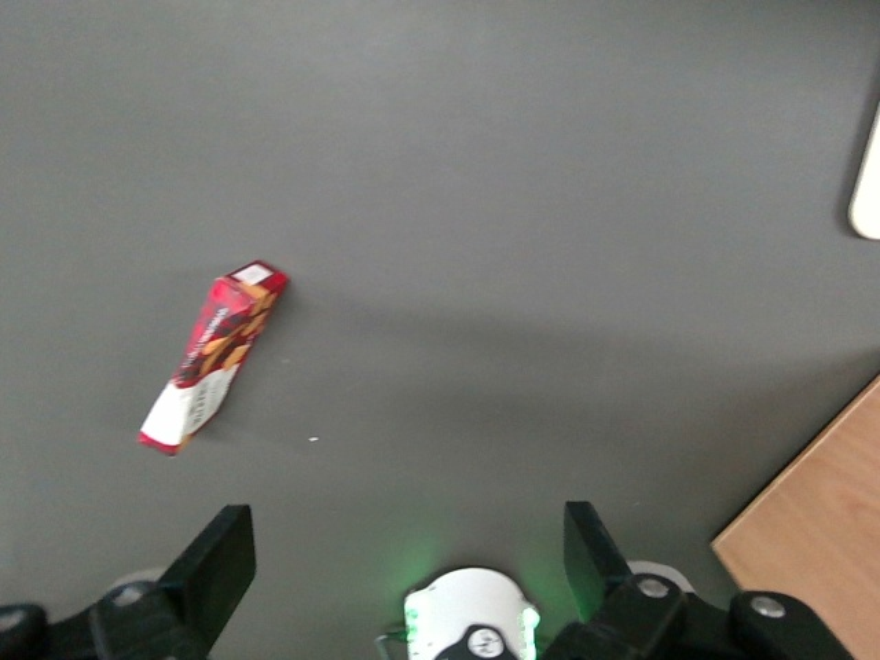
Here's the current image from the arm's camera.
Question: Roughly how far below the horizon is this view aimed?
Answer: approx. 72°

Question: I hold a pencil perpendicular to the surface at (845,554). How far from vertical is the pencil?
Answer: approx. 87°

